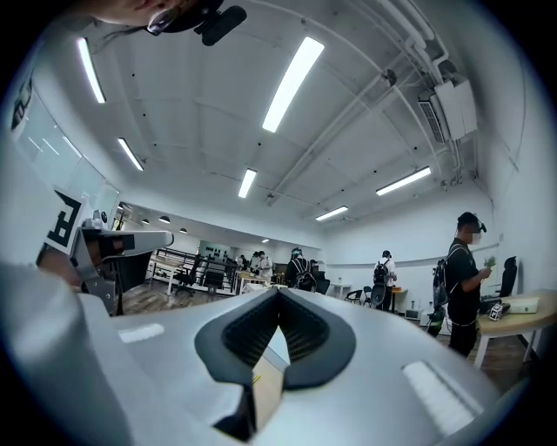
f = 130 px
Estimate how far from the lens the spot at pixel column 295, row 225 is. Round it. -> Close to 553 centimetres.
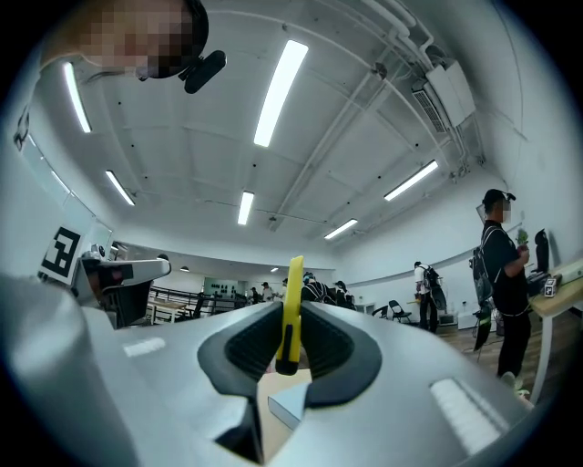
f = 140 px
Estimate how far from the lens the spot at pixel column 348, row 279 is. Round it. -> Close to 510 centimetres.
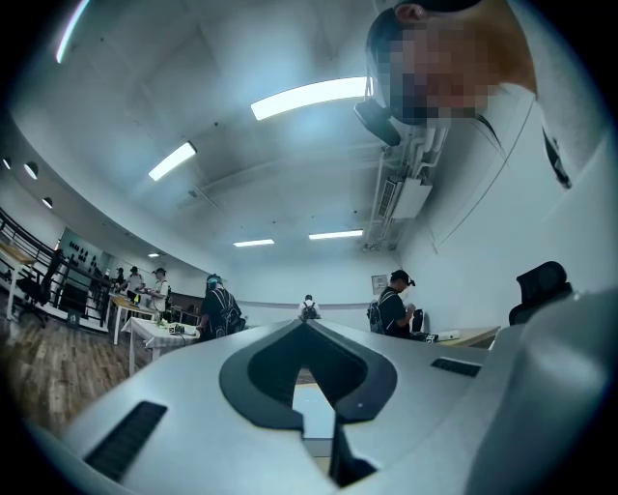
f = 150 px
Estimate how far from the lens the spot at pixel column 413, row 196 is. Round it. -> Close to 212 centimetres.
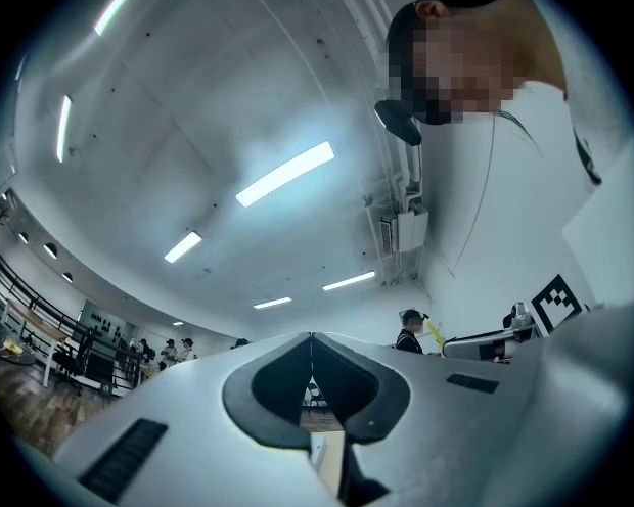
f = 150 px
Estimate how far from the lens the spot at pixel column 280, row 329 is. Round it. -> Close to 515 centimetres.
